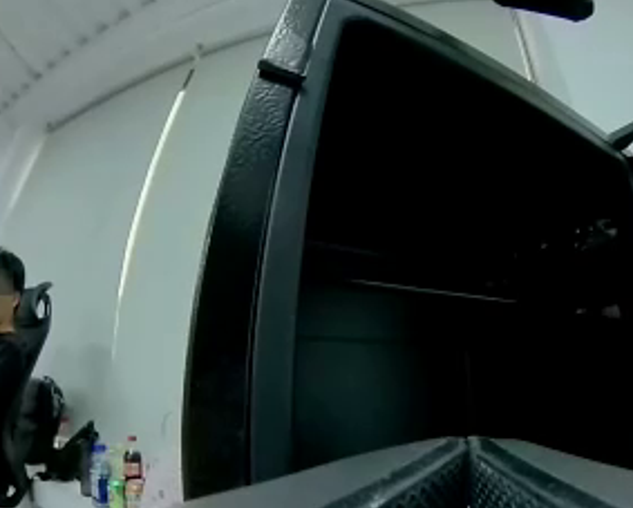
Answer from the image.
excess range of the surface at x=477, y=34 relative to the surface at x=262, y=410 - 134.1 centimetres.
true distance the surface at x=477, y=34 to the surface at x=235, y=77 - 138.6 centimetres.
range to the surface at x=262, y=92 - 16.8 centimetres.
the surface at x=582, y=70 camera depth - 92.4 centimetres.
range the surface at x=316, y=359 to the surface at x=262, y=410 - 33.8 centimetres.
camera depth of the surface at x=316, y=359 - 44.6 centimetres.
